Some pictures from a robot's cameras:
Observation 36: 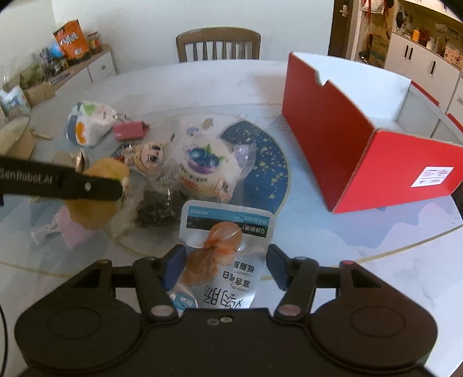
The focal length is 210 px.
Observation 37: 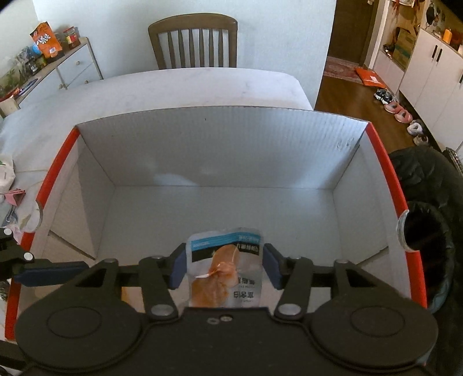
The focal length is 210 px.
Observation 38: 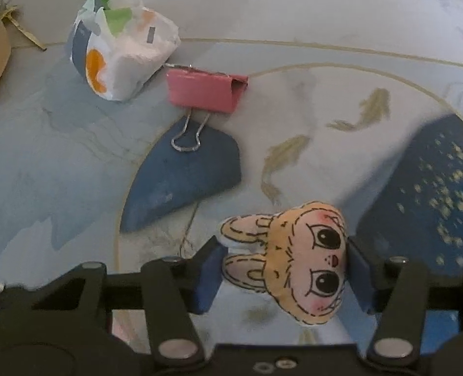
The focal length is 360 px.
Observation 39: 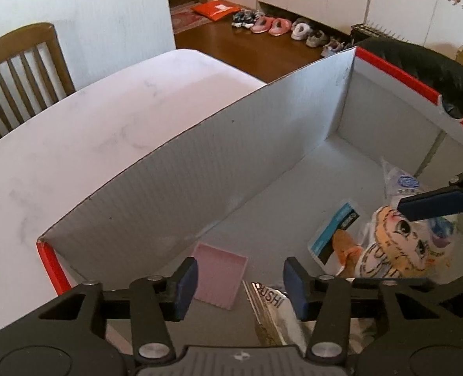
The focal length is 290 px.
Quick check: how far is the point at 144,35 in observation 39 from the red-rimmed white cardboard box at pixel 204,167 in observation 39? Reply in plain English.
About 107.8 centimeters.
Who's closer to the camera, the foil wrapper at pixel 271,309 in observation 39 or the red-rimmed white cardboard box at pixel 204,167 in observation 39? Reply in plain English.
Should be the foil wrapper.
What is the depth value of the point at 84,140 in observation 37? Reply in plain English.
The point at 84,140 in observation 37 sits about 18.4 centimeters away.
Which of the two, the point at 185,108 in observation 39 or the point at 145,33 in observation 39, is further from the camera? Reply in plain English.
Farther: the point at 145,33 in observation 39
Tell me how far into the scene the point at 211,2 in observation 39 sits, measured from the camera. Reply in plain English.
Around 244.8 centimeters.
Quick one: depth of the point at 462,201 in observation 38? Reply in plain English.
The camera is 18.8 centimeters from the point at 462,201 in observation 38.
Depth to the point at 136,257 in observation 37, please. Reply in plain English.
Its depth is about 21.0 centimeters.
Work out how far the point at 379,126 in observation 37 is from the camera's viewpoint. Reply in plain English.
Around 144.2 centimeters.
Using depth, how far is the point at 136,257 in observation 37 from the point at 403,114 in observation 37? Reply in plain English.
The distance is about 234.3 centimeters.
